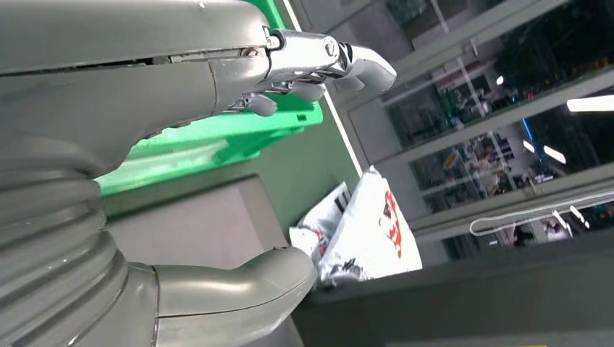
proximity winner the point at 589,266 vs the point at 496,300 ... The point at 589,266
